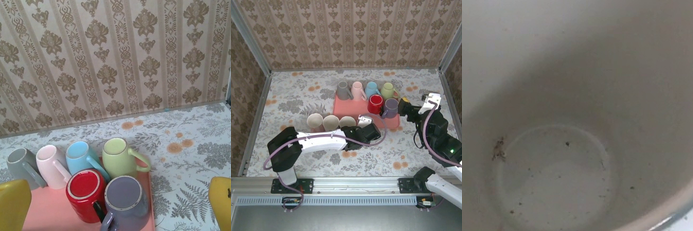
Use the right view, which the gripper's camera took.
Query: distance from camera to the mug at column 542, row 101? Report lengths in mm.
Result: about 149 millimetres
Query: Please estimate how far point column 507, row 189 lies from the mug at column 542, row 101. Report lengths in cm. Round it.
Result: about 3 centimetres
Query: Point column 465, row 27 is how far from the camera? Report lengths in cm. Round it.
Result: about 11 centimetres
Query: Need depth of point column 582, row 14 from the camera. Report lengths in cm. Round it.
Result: about 12 centimetres
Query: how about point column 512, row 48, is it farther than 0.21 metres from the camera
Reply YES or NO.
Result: NO
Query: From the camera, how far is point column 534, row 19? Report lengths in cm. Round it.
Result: about 12 centimetres
